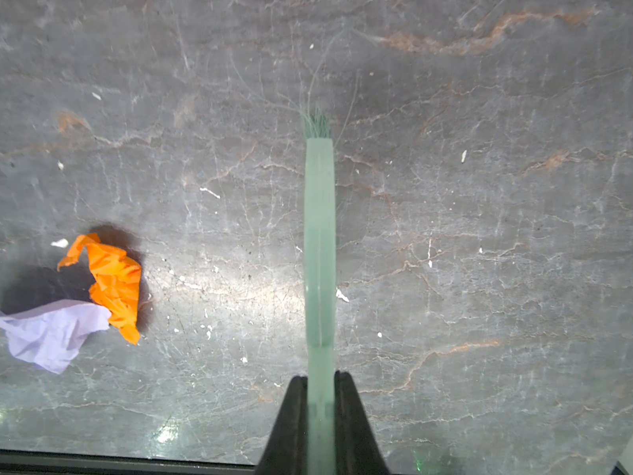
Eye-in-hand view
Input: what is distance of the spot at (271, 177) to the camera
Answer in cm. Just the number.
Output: 20.6
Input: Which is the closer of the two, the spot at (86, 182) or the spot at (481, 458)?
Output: spot at (86, 182)
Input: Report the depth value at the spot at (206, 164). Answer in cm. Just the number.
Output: 19.9
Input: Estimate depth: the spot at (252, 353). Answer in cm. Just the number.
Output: 24.1
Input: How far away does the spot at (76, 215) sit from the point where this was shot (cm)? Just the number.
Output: 19.8
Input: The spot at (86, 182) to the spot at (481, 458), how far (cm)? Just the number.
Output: 46.5
